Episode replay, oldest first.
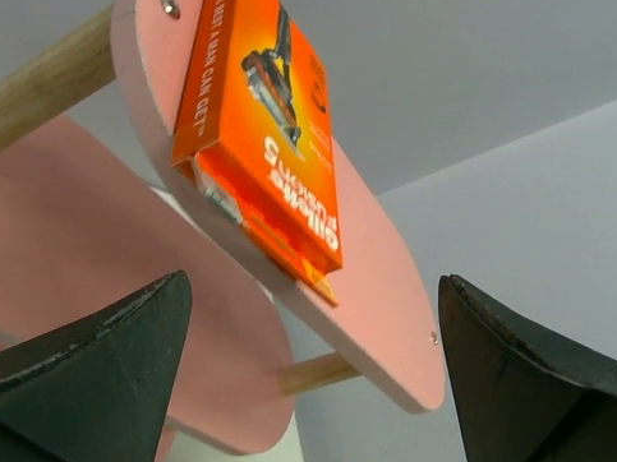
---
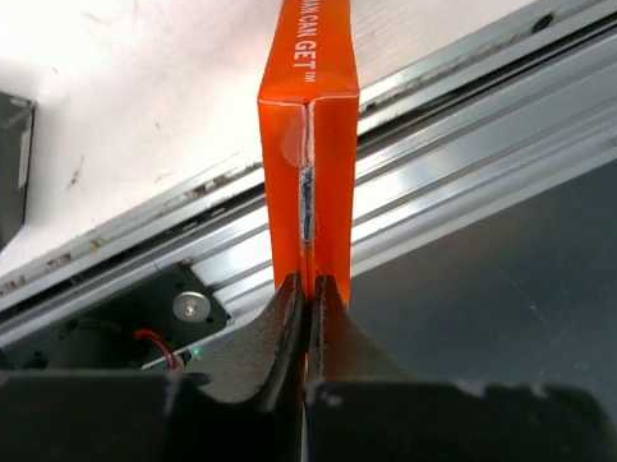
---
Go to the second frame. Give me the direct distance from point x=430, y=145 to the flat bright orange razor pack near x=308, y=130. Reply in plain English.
roughly 24.8 centimetres

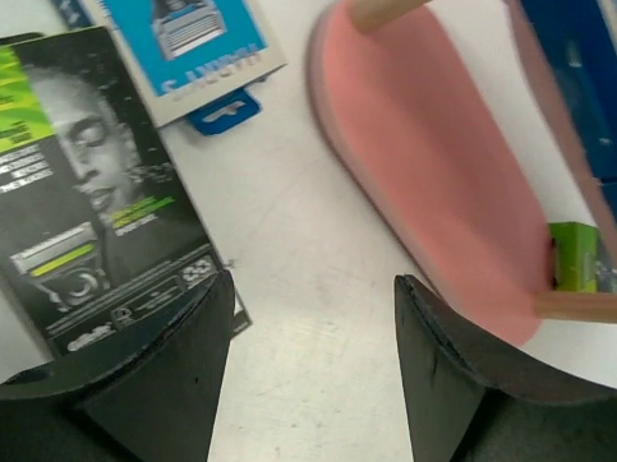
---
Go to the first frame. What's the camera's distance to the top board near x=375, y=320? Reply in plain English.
Maybe 34.6 centimetres.

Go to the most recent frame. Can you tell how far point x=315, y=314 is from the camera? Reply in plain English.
The depth is 39.4 centimetres.

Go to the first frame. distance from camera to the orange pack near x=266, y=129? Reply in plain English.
I'd estimate 22.9 centimetres.

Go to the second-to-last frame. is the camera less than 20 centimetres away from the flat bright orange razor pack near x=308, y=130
yep

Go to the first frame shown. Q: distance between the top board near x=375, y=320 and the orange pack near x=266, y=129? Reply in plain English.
~17.2 centimetres

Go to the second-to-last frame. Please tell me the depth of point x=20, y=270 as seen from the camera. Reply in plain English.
Its depth is about 38.6 centimetres.

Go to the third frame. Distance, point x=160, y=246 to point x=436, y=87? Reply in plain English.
Approximately 30.2 centimetres.

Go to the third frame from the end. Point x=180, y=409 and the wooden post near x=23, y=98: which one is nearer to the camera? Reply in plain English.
It's the wooden post near x=23, y=98.

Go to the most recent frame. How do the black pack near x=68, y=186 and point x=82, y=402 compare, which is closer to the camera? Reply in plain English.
Point x=82, y=402 is closest.

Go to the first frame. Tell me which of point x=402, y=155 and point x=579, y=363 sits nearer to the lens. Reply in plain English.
Point x=579, y=363 sits closer.

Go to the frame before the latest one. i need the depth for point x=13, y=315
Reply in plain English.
Roughly 41.8 centimetres from the viewpoint.

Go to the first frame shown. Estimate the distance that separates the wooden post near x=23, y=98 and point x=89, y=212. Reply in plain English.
The distance is about 12.7 centimetres.

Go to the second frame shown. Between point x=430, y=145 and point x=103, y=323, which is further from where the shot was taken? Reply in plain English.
Point x=103, y=323 is the farther one.

